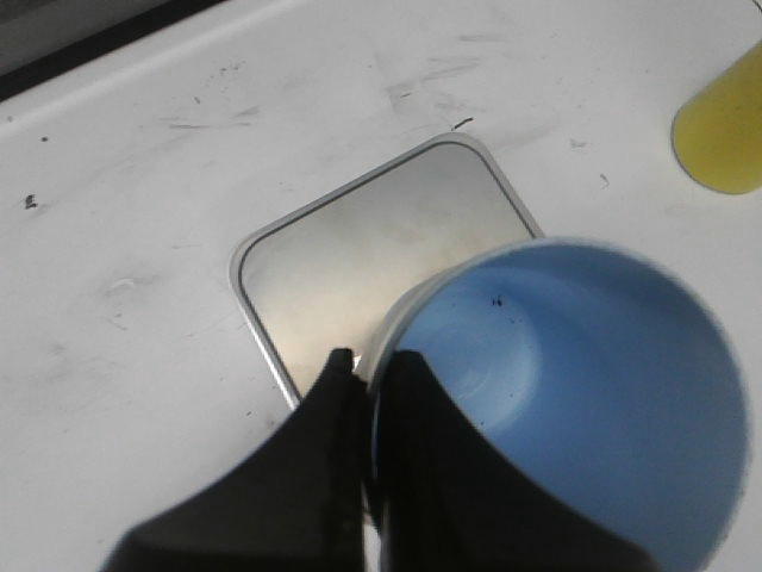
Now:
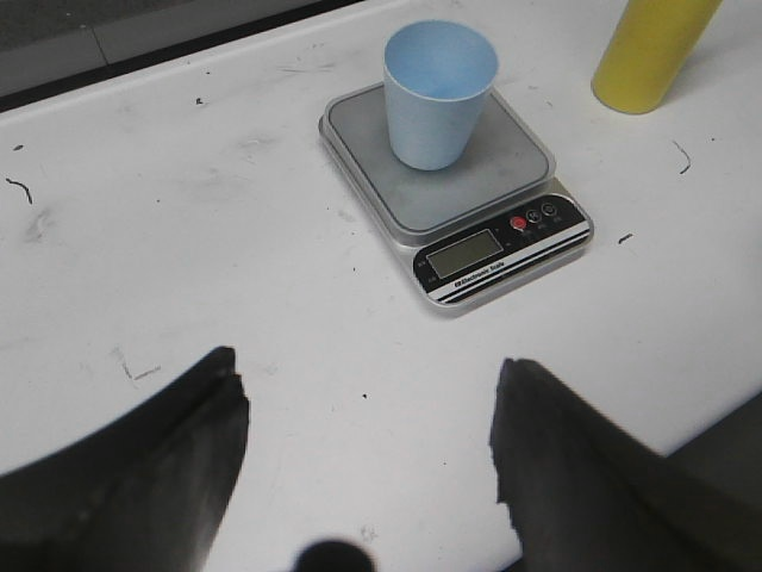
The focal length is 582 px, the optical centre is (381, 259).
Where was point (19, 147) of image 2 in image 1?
out of view
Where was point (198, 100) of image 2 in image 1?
[29, 200]
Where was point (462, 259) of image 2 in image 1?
hidden
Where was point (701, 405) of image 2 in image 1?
out of view
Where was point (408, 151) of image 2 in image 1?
hidden
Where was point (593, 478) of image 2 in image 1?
on the gripper
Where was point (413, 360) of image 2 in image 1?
out of view
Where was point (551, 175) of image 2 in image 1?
hidden
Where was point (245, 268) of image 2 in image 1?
hidden
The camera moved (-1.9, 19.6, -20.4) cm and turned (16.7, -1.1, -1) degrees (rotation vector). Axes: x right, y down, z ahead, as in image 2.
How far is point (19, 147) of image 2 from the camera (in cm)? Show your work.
In image 1: out of view, so can't triangulate
Depth ≈ 47.8 cm
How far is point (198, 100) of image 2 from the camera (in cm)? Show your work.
In image 1: (29, 200)
Lens distortion: small
Corrected for the turn = (29, 200) rotated by (-16.7, 1.1, 1) degrees = (40, 365)
Shift in y = 365 - 100 = 265 px
Pixels from centre = 365 - 259 = 106 px
Depth = (focal length · move down - pixels from centre · move ahead) / shift = (582 · 19.6 - 106 · (-20.4)) / 265 = (11407.2 - (-2162.4)) / 265 = 13569.6 / 265 = 51.2 cm
